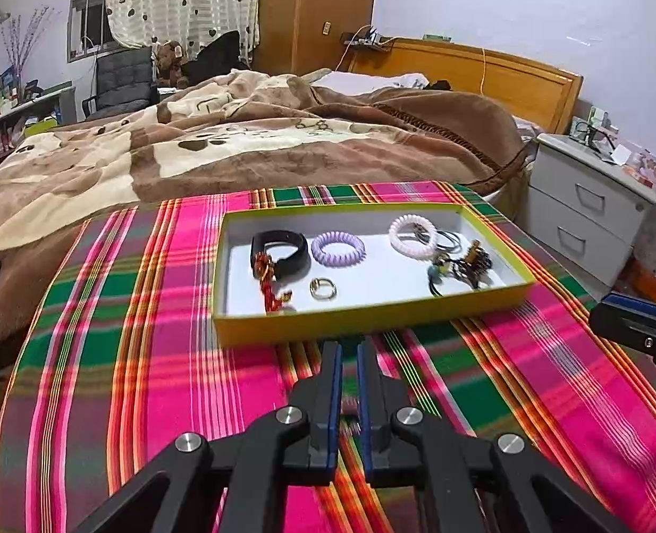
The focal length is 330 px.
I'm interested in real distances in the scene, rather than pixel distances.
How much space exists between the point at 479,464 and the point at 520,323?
244mm

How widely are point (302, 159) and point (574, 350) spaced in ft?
2.137

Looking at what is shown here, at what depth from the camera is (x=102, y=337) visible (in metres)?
0.222

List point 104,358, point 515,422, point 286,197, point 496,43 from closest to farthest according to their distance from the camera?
point 515,422 < point 104,358 < point 286,197 < point 496,43

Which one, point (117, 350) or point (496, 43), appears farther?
point (496, 43)

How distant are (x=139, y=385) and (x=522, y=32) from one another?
1695 millimetres

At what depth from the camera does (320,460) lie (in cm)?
6.8

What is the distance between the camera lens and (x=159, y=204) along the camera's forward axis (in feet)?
1.329

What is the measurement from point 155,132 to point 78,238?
645mm

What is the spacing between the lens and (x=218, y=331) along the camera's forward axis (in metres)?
0.217

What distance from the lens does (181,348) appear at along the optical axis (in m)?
0.226

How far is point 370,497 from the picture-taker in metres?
0.149

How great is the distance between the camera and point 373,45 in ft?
5.304

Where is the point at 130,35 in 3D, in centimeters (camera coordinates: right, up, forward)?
(-147.4, 165.4, 159.1)

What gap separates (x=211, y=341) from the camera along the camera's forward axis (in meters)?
0.234

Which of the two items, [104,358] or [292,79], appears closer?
[104,358]

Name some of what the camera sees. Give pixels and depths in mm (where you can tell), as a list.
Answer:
- white floor (375,281): 301 mm
- lilac spiral coil hair tie (338,250)
- black wide band bracelet (280,253)
- small gold-tone ring (322,288)

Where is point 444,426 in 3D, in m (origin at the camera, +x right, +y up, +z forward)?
(0.029, -0.041, 0.073)
